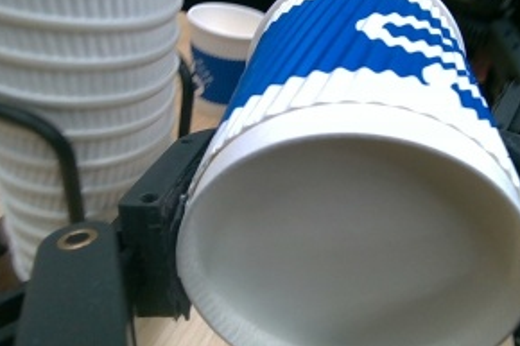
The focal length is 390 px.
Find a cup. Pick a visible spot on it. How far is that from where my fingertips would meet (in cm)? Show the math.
Where the fingertips would meet: at (346, 155), depth ≈ 11.2 cm
Cup: at (359, 244), depth ≈ 6.9 cm
Forward = object depth - fingertip depth = 6.9 - 11.2 = -4.3 cm
Right of the fingertips ≈ -0.2 cm
Down from the fingertips ≈ 1.3 cm
Total distance = sqrt(forward^2 + right^2 + down^2) = sqrt((-4.3)^2 + (-0.2)^2 + 1.3^2) = 4.5 cm
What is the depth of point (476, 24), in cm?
20.5
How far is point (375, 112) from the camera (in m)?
0.058
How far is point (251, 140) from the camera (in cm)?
6.0
